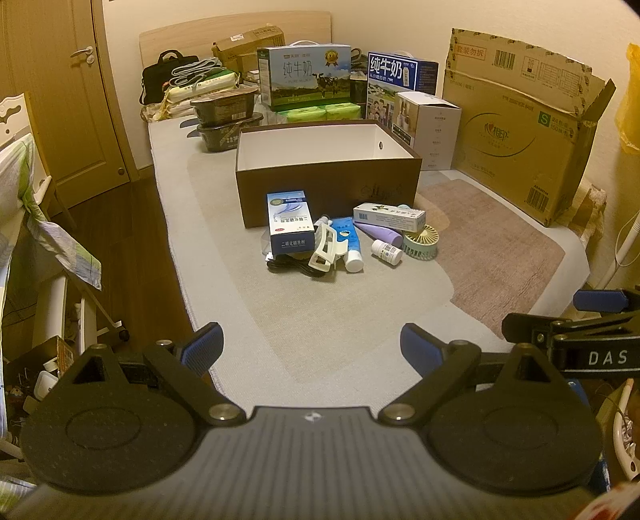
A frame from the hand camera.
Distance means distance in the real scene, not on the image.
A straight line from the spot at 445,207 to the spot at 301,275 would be 36.3 cm long.
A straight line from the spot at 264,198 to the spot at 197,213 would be 18.0 cm long.
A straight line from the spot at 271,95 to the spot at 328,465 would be 91.2 cm long.
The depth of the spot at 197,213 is 59.7 cm.
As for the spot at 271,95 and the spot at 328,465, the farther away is the spot at 271,95.
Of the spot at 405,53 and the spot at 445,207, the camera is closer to the spot at 445,207.
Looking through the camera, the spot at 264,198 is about 51.4 cm away.
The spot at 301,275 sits 46.2 cm from the camera.
